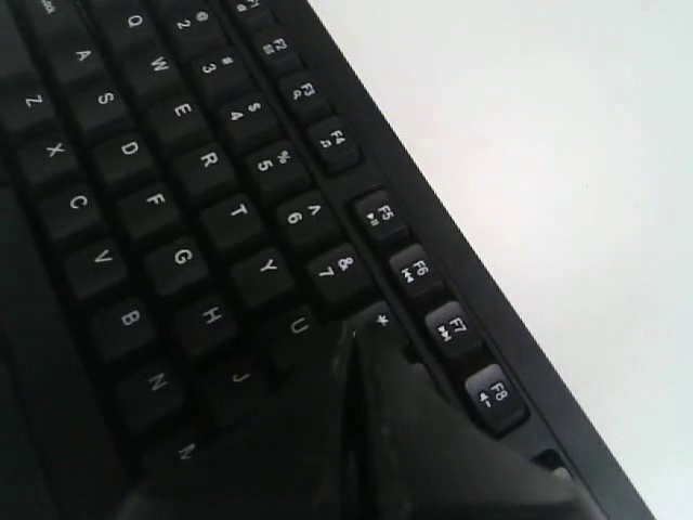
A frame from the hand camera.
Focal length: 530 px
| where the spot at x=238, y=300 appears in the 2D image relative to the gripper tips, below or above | above |
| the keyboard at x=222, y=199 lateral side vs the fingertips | left |
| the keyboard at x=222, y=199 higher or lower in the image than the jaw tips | higher |
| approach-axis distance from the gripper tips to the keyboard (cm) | 4.9 |
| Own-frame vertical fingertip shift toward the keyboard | up |
